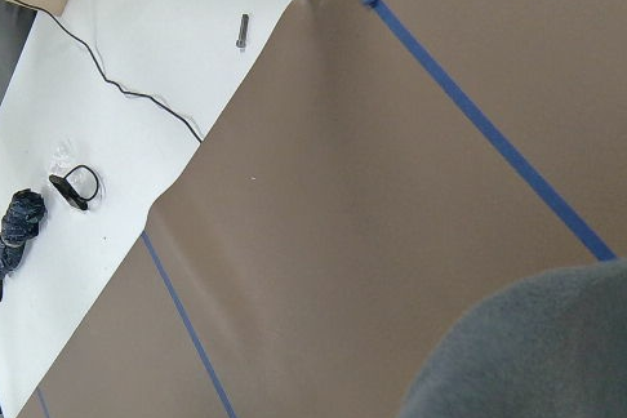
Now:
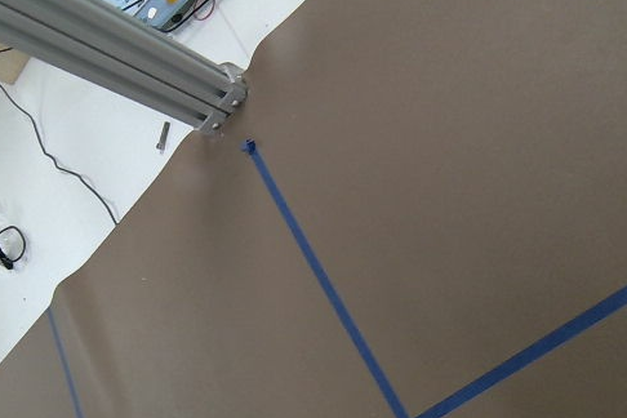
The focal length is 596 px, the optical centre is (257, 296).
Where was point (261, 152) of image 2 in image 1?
[387, 1]
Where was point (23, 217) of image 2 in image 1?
[92, 154]
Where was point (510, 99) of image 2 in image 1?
out of view
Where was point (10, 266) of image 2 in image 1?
[85, 206]
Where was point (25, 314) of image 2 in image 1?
[107, 253]
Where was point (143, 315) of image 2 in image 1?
[258, 217]
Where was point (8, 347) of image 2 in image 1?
[94, 290]
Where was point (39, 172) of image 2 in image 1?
[103, 101]
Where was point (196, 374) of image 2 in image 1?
[332, 270]
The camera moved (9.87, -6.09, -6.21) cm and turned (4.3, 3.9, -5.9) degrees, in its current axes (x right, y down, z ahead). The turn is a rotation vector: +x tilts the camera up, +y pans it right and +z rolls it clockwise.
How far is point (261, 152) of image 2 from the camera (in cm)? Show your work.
Match in image 1: (387, 1)
Lens distortion: small
Without the rotation = (387, 1) rotated by (-4.3, -3.9, 5.9) degrees = (368, 70)
Shift in x = 368 - 261 = 107 px
Pixels from centre = 368 - 257 = 111 px
Depth = (focal length * move right - pixels from centre * move ahead) / shift = (596 * 9.87 - 111 * (-6.21)) / 107 = (5882.52 - (-689.31)) / 107 = 6571.83 / 107 = 61.4 cm
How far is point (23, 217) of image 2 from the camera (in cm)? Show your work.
Match in image 1: (92, 154)
Lens distortion: small
Without the rotation = (92, 154) rotated by (-4.3, -3.9, 5.9) degrees = (64, 180)
Shift in x = 64 - 23 = 41 px
Pixels from centre = 64 - 257 = -193 px
Depth = (focal length * move right - pixels from centre * move ahead) / shift = (596 * 9.87 - (-193) * (-6.21)) / 41 = (5882.52 - 1198.53) / 41 = 4683.99 / 41 = 114.2 cm
